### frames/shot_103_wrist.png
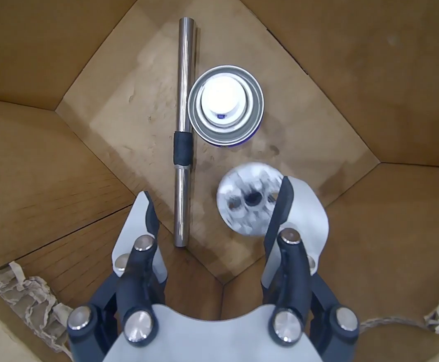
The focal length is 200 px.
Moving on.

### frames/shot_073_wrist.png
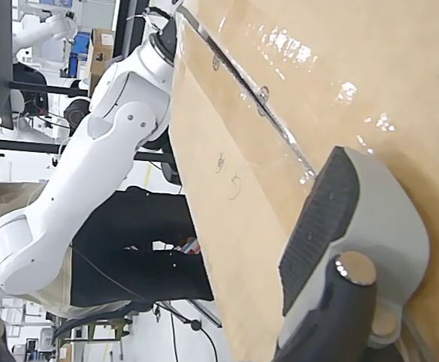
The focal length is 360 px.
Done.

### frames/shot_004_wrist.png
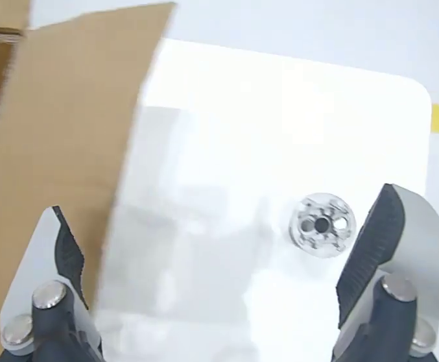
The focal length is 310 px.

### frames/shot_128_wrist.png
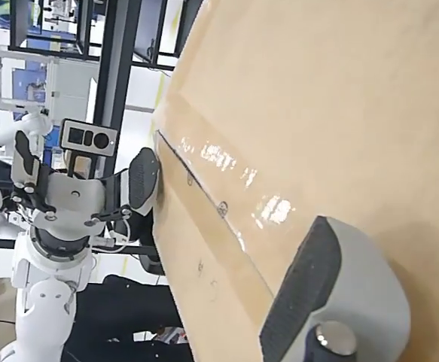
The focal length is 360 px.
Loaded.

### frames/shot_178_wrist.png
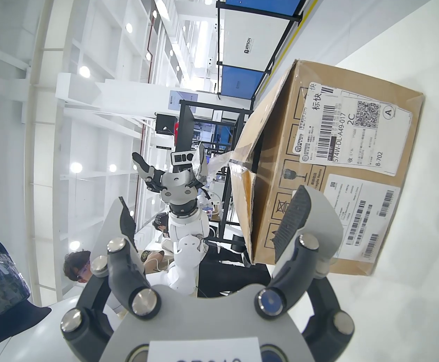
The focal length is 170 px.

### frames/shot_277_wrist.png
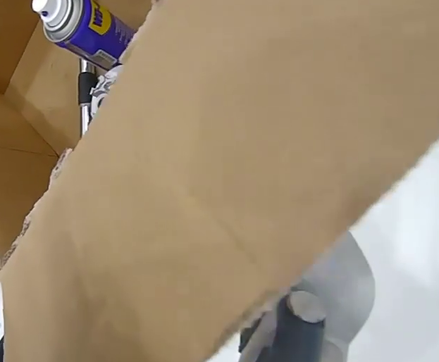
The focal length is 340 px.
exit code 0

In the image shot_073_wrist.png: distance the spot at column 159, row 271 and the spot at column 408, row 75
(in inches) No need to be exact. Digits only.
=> 39
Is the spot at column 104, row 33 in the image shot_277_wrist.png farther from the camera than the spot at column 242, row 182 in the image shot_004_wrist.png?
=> no
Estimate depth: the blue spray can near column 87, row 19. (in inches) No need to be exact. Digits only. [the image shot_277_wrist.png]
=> 10
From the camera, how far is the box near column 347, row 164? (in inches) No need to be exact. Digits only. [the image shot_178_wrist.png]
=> 7
